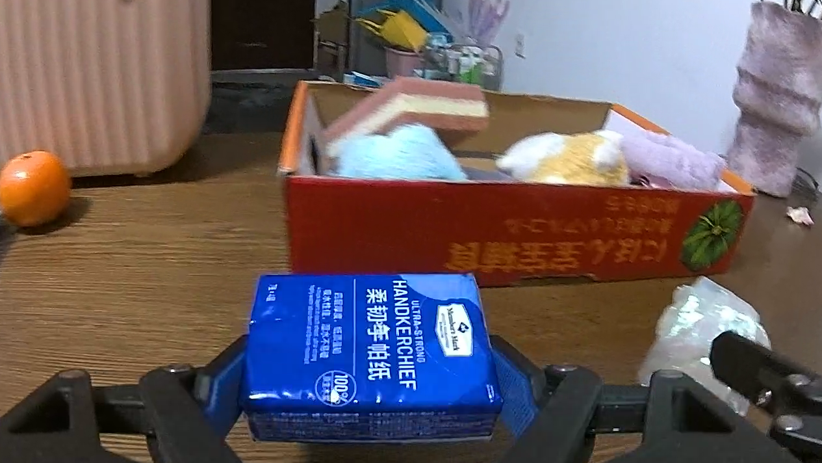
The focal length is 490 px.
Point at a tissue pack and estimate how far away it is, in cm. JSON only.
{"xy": [362, 359], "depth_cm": 13.1}
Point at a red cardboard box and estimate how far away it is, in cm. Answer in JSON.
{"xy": [507, 233], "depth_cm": 26.4}
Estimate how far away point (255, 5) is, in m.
4.207
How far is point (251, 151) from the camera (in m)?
0.469
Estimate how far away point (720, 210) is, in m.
0.273
